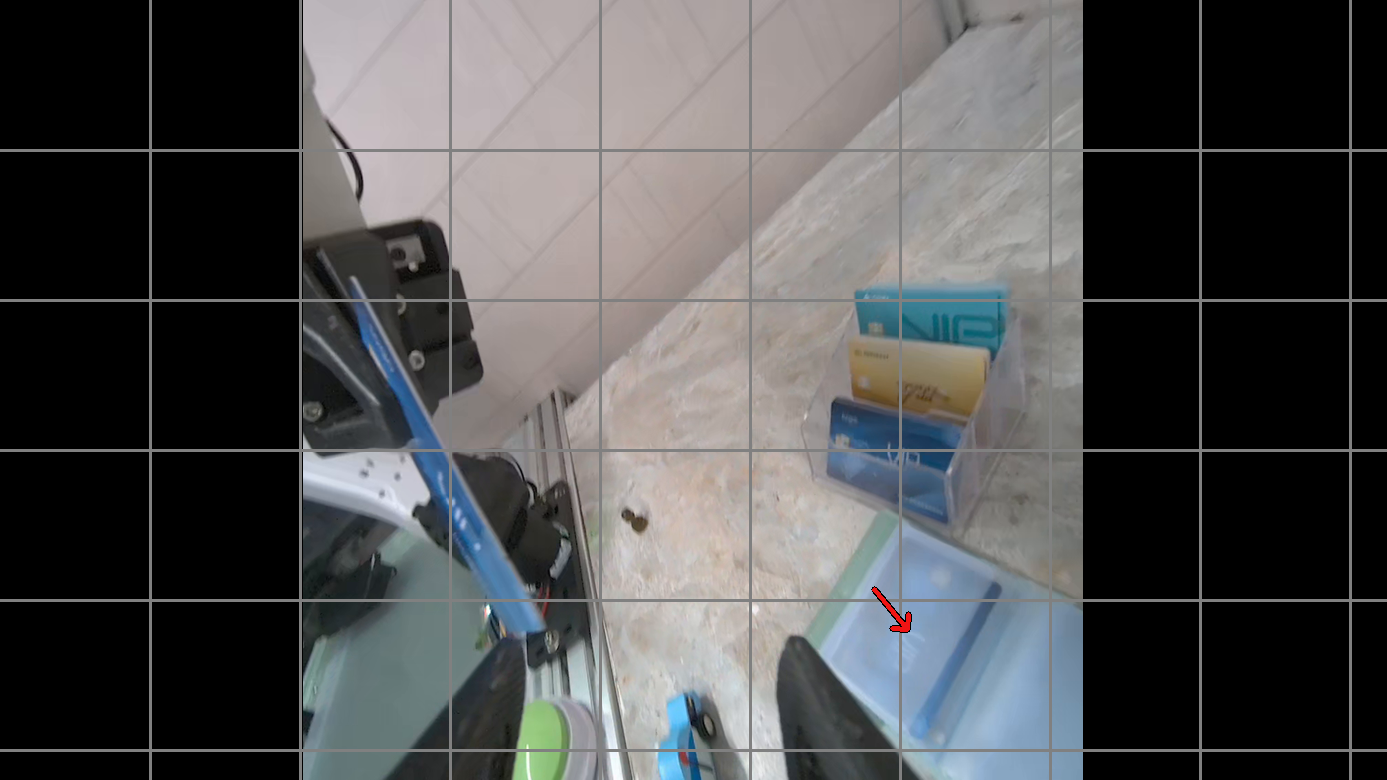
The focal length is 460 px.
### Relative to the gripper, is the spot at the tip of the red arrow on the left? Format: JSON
{"estimate": false}

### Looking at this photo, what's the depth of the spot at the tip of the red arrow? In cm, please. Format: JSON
{"estimate_cm": 25.8}

